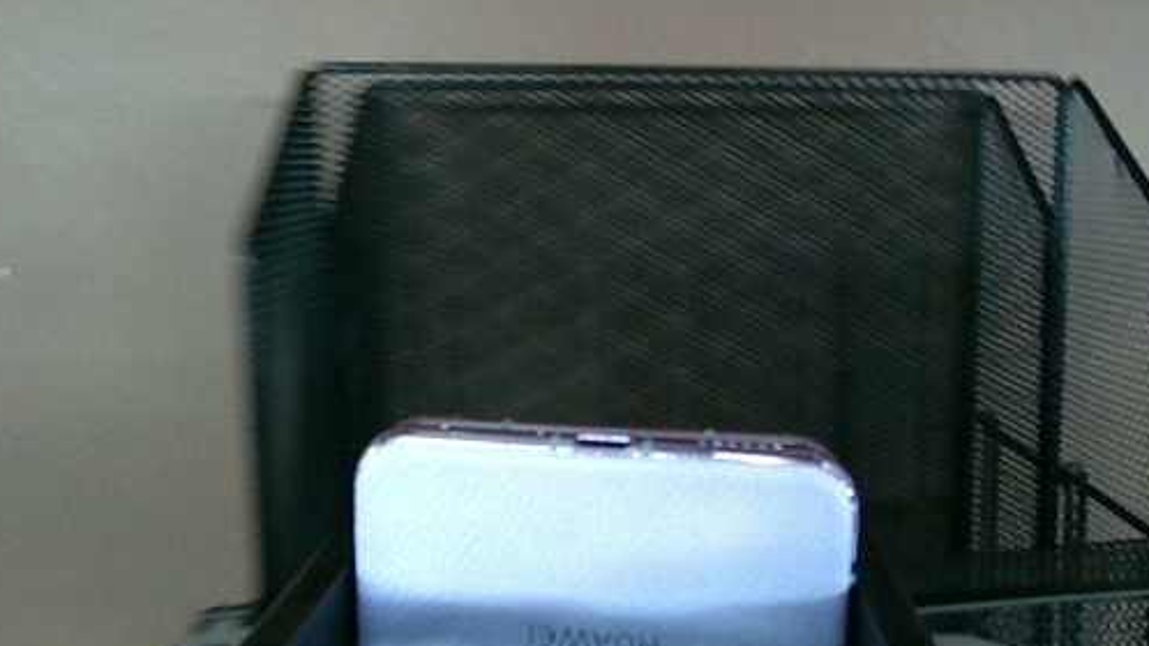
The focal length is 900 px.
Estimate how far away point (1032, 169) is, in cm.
32.0
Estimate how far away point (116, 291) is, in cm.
32.6
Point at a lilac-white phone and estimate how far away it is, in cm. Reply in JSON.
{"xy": [603, 605], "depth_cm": 12.9}
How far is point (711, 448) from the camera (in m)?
0.129
